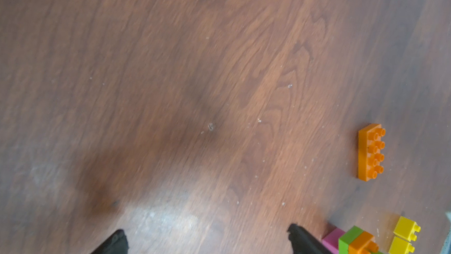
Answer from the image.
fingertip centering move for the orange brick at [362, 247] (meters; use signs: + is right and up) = [+0.157, -0.089]
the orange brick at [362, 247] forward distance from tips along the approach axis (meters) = 0.049
